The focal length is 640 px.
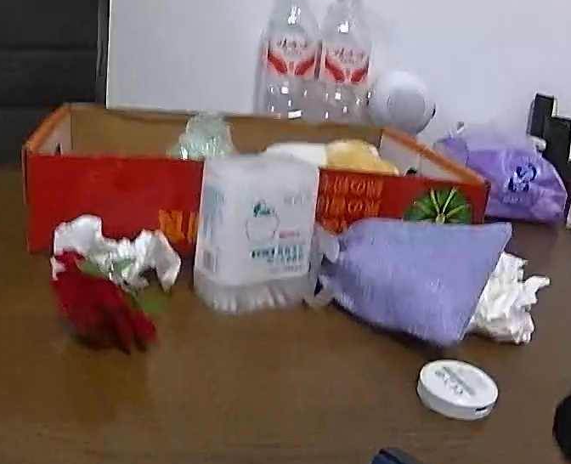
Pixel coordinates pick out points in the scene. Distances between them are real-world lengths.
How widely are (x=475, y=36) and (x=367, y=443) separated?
678mm

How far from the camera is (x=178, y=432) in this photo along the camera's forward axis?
24.6 cm

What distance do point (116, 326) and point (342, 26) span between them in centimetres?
53.5

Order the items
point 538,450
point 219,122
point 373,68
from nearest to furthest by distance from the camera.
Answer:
point 538,450 < point 219,122 < point 373,68

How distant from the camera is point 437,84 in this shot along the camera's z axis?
2.644 feet

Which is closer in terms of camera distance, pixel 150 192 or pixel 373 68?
pixel 150 192

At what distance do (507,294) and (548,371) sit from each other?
0.05 metres

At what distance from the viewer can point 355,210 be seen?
1.435 feet

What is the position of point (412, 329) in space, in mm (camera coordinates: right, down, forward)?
(70, 51, 337)

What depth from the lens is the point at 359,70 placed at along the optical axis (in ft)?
2.37

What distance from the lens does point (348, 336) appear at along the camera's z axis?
351mm

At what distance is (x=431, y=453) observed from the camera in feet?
0.84

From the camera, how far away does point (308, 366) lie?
314 millimetres

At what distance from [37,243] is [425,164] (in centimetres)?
34.2

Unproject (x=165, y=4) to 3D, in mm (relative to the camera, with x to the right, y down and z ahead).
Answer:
(-134, -273, 713)

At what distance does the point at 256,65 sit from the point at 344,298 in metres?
0.46

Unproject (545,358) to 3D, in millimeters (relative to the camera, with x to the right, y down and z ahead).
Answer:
(161, 72, 359)

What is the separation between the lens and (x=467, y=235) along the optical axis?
36.6 cm

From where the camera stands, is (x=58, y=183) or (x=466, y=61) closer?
(x=58, y=183)

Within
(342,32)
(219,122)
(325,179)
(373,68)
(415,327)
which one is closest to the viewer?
(415,327)

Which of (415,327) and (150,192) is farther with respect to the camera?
(150,192)

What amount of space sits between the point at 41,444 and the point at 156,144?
0.42 m

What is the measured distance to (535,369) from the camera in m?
0.34
